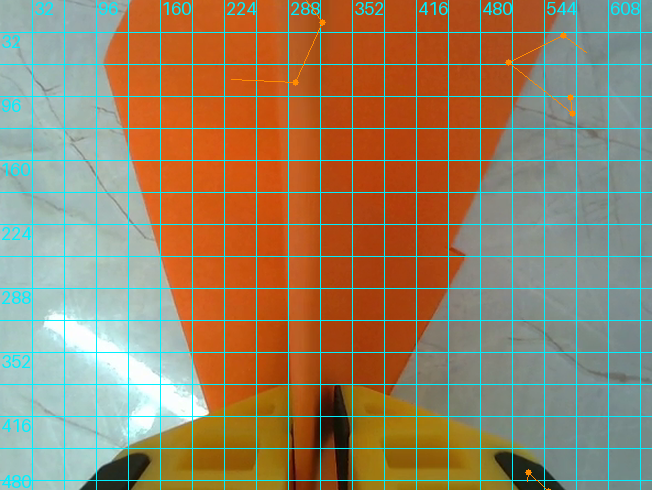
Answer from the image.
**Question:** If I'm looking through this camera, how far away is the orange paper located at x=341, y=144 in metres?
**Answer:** 0.097 m

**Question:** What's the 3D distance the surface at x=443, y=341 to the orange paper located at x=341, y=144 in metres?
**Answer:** 0.050 m

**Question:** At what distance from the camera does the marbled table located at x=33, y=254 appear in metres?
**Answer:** 0.104 m

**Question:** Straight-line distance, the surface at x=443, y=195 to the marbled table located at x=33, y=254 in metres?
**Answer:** 0.100 m

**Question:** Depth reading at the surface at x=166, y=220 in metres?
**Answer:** 0.101 m

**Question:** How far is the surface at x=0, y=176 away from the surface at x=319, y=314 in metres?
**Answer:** 0.087 m

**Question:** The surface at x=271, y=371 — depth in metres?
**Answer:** 0.098 m

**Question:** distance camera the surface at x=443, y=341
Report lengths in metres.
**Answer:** 0.098 m

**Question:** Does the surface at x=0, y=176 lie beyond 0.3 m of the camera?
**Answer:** no

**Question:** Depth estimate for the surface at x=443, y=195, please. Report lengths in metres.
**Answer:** 0.095 m

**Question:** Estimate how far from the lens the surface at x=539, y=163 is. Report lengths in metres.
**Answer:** 0.097 m

